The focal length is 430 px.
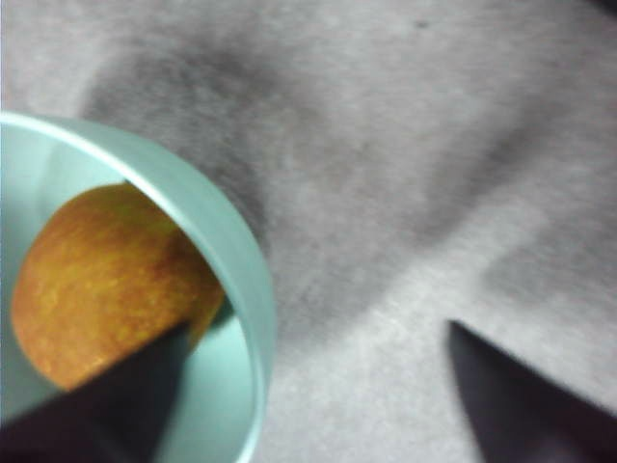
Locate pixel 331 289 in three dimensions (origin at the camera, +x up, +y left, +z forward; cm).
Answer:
(-2.1, -0.5, 15.0)

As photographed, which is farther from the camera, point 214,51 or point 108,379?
point 214,51

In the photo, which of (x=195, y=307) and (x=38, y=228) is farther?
(x=38, y=228)

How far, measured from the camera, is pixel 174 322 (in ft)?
0.374

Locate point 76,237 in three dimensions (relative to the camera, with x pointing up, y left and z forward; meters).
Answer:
(-0.002, 0.060, 0.110)

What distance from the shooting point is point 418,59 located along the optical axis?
120 mm

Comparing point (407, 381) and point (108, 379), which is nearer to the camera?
point (108, 379)

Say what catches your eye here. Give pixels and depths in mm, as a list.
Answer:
- golden-brown fruit (96, 289): 106 mm
- mint-green bowl (241, 280): 96 mm

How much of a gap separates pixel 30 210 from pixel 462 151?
0.138m

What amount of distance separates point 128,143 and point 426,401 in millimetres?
129

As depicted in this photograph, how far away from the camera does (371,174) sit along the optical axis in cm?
13.3

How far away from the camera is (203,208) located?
3.82 inches

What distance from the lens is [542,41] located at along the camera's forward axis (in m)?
0.112

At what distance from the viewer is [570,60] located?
0.368 feet

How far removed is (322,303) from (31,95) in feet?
0.405

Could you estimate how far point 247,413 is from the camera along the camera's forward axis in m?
0.126

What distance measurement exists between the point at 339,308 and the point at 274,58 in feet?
0.275

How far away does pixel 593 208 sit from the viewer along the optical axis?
123 millimetres
